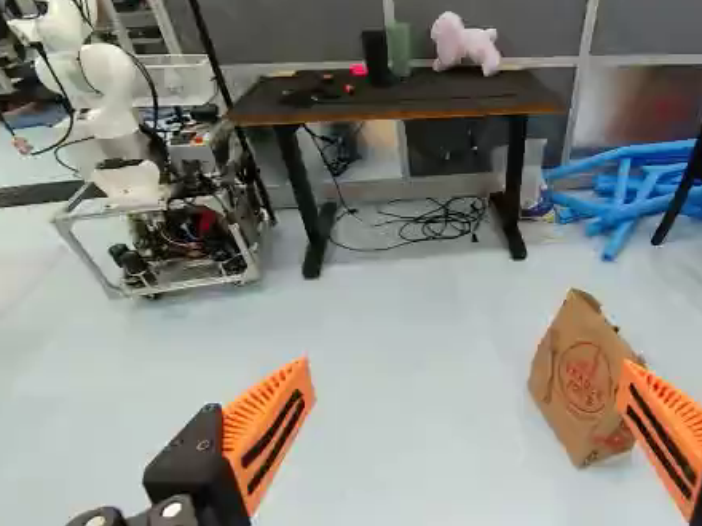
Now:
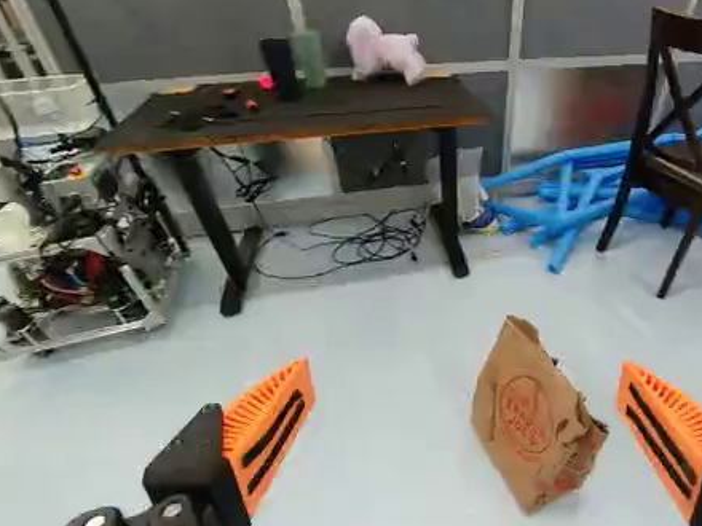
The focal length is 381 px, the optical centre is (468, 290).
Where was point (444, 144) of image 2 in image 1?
[514, 132]
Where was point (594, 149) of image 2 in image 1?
[654, 146]
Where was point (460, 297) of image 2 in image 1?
[516, 277]
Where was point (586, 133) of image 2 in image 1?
[647, 130]
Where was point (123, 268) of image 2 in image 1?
[233, 226]
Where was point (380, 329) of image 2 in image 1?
[444, 299]
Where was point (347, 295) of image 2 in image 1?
[413, 268]
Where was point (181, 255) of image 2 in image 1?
[269, 223]
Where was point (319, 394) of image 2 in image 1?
[391, 350]
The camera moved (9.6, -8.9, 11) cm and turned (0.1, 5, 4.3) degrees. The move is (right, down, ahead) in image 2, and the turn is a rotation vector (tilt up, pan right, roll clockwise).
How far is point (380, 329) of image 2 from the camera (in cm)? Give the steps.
Same point in image 1: (444, 299)
Lens distortion: small
With the camera's turn undone = (444, 299) rotated by (-0.1, -5, -4.3) degrees = (411, 303)
Shift in x = 411 - 380 = 31 px
Pixels from centre = 411 - 468 = -57 px
Depth = (focal length × move right - pixels from centre × move ahead) / shift = (381 × 9.6 - (-57) × 11) / 31 = (3657.6 - (-627)) / 31 = 4284.6 / 31 = 138.2 cm
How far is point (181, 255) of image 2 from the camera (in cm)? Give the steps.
Same point in image 1: (269, 223)
Lens distortion: small
With the camera's turn undone = (269, 223) rotated by (-0.1, -5, -4.3) degrees = (220, 237)
Shift in x = 220 - 181 = 39 px
Pixels from centre = 220 - 468 = -248 px
Depth = (focal length × move right - pixels from centre × move ahead) / shift = (381 × 9.6 - (-248) × 11) / 39 = (3657.6 - (-2728)) / 39 = 6385.6 / 39 = 163.7 cm
